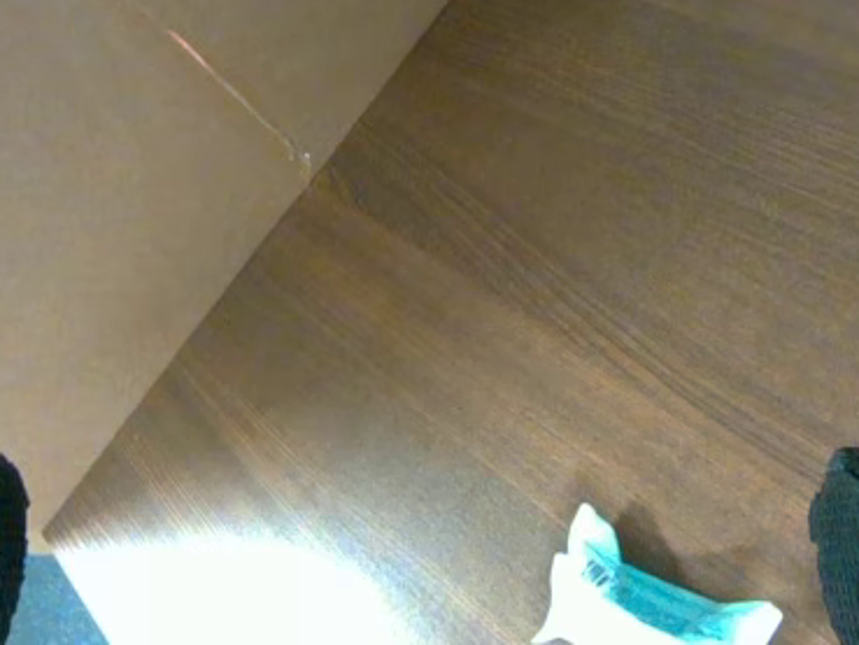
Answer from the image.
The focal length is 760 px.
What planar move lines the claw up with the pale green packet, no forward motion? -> 0.090 meters to the right and 0.290 meters down.
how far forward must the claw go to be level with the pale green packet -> Roughly 0.203 meters.
